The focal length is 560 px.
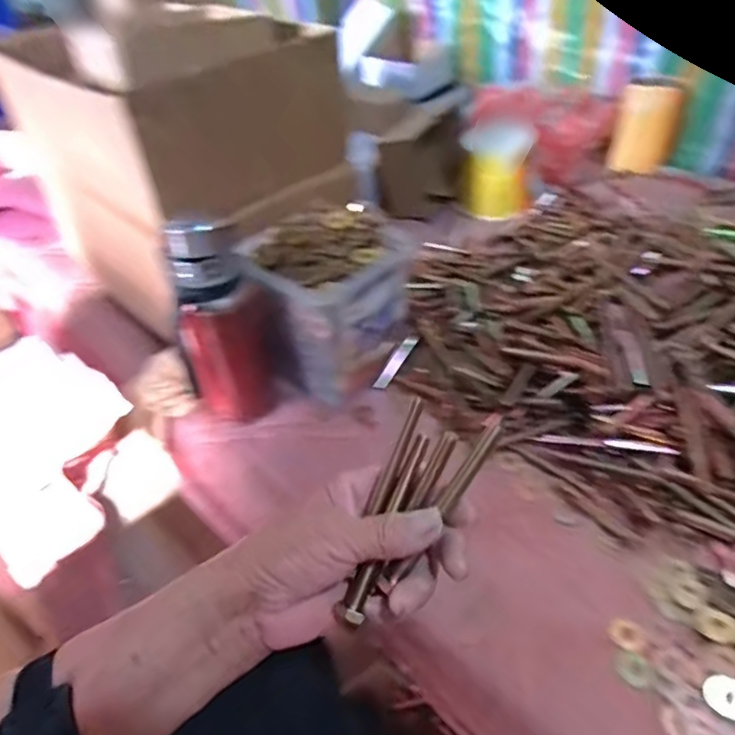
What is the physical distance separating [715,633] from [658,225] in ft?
1.332

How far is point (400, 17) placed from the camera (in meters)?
1.165

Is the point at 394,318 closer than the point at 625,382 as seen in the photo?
No

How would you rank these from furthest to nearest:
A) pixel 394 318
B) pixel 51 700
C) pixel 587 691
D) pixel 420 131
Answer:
pixel 420 131 > pixel 394 318 > pixel 587 691 > pixel 51 700

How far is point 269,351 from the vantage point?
59.5 centimetres

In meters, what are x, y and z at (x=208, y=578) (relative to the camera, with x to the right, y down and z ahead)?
(-0.083, 0.110, 0.294)

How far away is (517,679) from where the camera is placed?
0.424m

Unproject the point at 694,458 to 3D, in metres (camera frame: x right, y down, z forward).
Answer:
(0.282, 0.079, 0.486)

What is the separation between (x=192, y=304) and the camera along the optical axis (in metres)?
0.510

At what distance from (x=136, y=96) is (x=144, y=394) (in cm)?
29.4

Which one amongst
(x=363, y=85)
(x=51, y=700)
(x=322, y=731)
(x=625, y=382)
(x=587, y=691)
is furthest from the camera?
(x=363, y=85)

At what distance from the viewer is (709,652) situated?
40.5 cm

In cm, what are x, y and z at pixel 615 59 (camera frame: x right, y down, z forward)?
(42.0, -52.2, 95.2)

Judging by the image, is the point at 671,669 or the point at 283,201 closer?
the point at 671,669

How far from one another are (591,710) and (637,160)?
85.4cm

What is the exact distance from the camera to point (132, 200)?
96.9 centimetres

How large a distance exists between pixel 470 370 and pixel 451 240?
12.52 inches

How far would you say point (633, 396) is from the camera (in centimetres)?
52.0

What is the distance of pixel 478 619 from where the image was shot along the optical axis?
0.457m

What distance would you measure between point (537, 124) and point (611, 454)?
0.601 metres

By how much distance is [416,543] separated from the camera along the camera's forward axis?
11.16 inches

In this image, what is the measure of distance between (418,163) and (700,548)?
67.2cm

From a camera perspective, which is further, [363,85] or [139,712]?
[363,85]
